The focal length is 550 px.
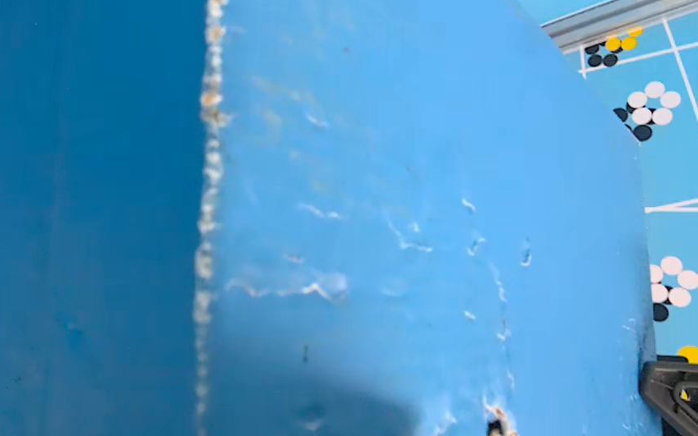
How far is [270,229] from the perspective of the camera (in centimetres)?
7.7

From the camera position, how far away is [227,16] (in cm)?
7.2

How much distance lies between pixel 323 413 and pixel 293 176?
3.3 centimetres

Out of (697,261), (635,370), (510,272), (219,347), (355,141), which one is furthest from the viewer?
(697,261)

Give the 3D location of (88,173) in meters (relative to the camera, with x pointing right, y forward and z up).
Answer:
(-0.040, 0.078, 0.006)

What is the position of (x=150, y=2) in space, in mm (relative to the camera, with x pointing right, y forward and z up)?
(-29, 76, 30)

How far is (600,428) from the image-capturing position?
22.4 centimetres

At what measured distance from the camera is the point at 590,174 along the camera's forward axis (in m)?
0.243

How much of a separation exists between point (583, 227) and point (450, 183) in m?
0.115

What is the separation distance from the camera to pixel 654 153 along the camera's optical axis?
32.10 inches

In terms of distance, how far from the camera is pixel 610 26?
840mm

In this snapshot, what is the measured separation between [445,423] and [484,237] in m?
0.044

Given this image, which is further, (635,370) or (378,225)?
(635,370)

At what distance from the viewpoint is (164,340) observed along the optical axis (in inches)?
2.70

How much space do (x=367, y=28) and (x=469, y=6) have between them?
55 mm

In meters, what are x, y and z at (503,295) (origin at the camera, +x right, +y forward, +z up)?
(0.036, 0.152, -0.017)

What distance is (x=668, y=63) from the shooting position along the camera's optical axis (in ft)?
2.705

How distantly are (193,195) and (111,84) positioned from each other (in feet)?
0.082

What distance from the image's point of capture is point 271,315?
76mm

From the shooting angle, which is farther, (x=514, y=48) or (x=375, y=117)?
(x=514, y=48)

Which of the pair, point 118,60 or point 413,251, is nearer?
point 118,60

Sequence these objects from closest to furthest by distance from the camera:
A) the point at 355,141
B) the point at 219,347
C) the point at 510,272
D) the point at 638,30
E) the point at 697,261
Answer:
the point at 219,347, the point at 355,141, the point at 510,272, the point at 697,261, the point at 638,30

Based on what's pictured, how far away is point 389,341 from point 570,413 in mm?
117
